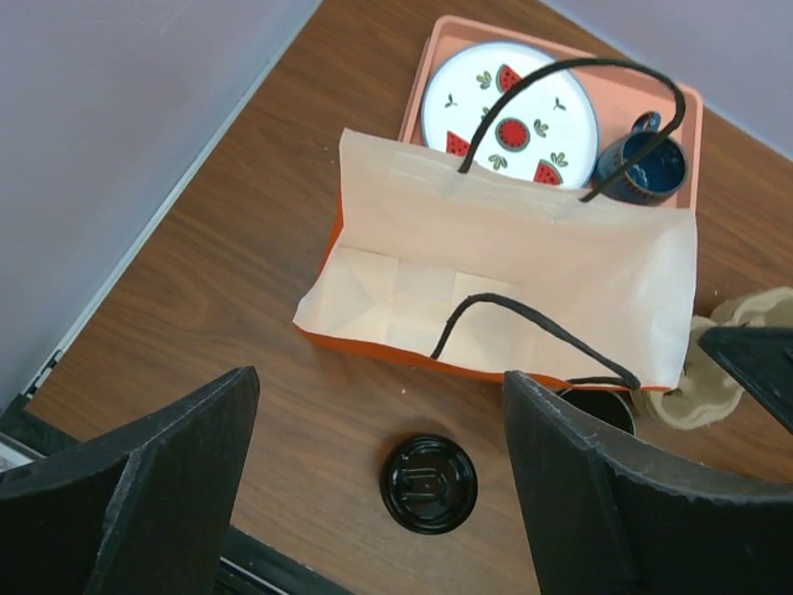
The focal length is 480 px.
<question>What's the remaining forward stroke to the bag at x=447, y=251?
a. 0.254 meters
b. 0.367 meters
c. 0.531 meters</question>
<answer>a. 0.254 meters</answer>
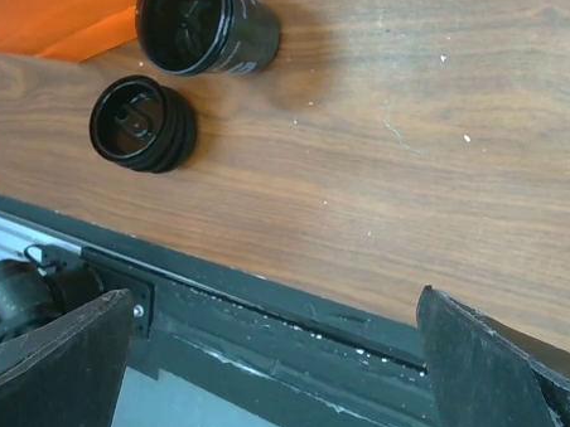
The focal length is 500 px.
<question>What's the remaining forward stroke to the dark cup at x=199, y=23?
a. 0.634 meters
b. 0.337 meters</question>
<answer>b. 0.337 meters</answer>
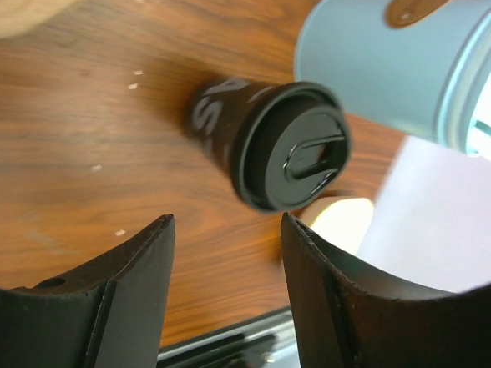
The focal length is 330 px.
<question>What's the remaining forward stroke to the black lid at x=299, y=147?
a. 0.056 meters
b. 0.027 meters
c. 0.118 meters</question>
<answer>a. 0.056 meters</answer>
